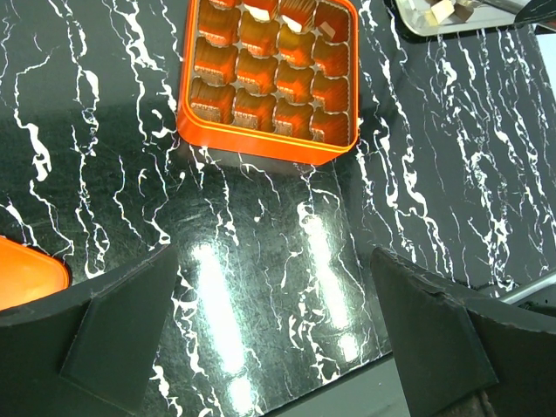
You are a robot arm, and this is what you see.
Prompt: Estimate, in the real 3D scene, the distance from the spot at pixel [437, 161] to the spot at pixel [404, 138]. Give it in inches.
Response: approx 2.6 inches

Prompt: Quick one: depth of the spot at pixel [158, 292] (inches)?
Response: That's 4.9 inches.

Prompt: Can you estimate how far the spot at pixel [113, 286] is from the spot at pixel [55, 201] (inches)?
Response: Straight line: 10.3 inches.

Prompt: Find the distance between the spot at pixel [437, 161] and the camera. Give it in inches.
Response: It's 19.1 inches away.

